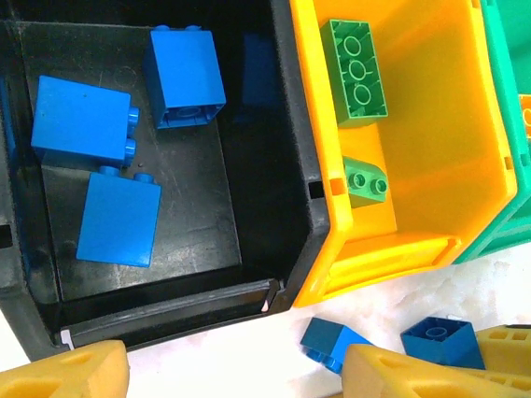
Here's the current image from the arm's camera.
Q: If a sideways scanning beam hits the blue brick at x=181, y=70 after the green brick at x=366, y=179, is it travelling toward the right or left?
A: left
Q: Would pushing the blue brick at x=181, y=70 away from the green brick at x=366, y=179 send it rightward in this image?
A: no
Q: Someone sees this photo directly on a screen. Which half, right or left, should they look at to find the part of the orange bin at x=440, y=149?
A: right
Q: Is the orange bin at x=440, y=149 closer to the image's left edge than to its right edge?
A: no
